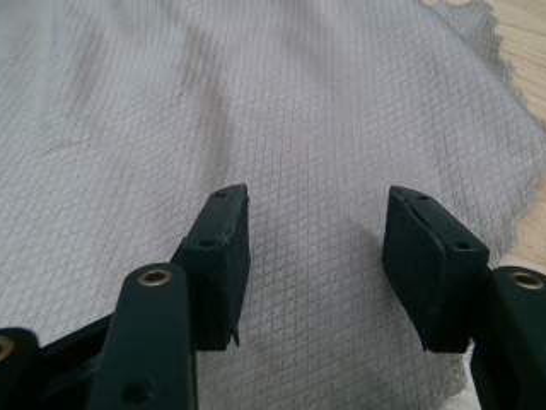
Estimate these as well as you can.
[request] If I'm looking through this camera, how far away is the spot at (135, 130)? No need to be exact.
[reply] Approximately 138 mm
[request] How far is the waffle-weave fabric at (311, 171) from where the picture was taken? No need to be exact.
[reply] Approximately 125 mm
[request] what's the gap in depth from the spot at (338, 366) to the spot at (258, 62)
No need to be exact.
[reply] Approximately 58 mm
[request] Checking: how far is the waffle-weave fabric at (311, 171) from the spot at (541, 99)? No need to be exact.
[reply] Approximately 98 mm
